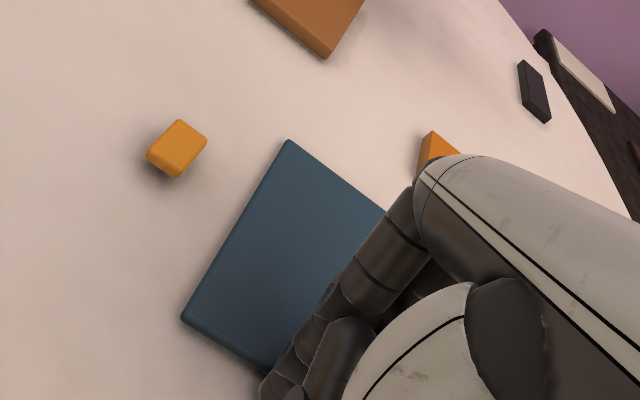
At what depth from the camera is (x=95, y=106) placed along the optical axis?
266 mm

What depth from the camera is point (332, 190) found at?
0.33 metres

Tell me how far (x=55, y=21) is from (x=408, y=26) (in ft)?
1.54

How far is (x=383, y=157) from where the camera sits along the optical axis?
41.3cm

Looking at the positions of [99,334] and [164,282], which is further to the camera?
[164,282]

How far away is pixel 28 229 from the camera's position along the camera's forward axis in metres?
0.21

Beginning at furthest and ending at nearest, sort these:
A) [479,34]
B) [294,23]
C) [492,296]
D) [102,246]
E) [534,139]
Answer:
[479,34]
[534,139]
[294,23]
[102,246]
[492,296]

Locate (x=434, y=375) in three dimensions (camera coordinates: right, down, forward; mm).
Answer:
(24, 36, 97)

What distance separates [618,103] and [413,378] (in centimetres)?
162.4

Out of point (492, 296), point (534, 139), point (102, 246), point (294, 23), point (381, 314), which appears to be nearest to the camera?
point (492, 296)

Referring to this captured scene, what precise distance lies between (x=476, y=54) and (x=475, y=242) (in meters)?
0.71

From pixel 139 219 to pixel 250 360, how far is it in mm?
91

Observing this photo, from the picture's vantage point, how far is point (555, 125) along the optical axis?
783 mm

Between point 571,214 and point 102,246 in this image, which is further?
point 102,246

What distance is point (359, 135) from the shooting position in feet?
1.35

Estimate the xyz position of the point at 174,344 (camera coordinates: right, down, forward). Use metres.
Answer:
(-0.067, 0.067, 0.217)

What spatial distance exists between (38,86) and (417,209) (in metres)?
0.22

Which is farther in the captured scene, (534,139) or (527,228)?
(534,139)

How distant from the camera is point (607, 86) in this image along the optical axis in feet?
5.06

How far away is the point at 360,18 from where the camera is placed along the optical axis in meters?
0.56

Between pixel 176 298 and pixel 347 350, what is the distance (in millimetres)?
101

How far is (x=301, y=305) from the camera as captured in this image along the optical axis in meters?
0.26

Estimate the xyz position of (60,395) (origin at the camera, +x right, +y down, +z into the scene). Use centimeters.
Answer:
(-10.0, 7.5, 18.1)
